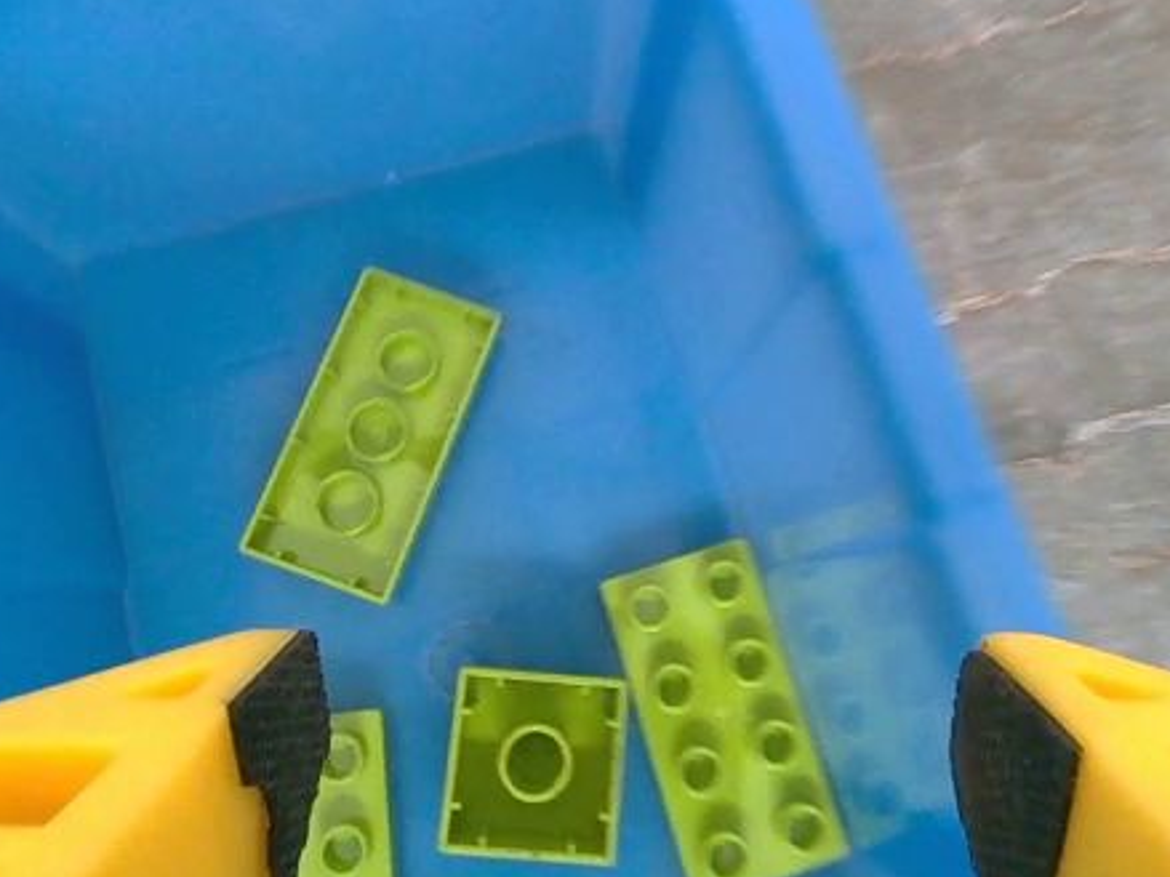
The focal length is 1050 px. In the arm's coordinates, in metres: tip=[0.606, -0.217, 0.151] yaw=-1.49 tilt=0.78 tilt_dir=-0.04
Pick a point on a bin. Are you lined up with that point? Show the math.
Bin: at (854, 182)
Going straight down, the gripper lands at: (573, 661)
Error right in the image ≈ 0.031 m
Error up in the image ≈ 0.061 m
Image right, in the arm's axes = (cos(yaw), sin(yaw)) = (cos(-1.49), sin(-1.49)) = (0.081, -0.997)
Image up, in the arm's axes = (-sin(yaw), cos(yaw)) = (0.997, 0.081)
Move = error right × image right + error up × image up = 0.031 × (0.081, -0.997) + 0.061 × (0.997, 0.081) = (0.063, -0.026) m
Goal = tip + move = (0.606, -0.217) + (0.063, -0.026) = (0.669, -0.243) m
Length of the move = √(0.063² + (-0.026)²) = 0.068 m
Lined up (within 0.02 m)? 0.068 ≥ 0.02, so no
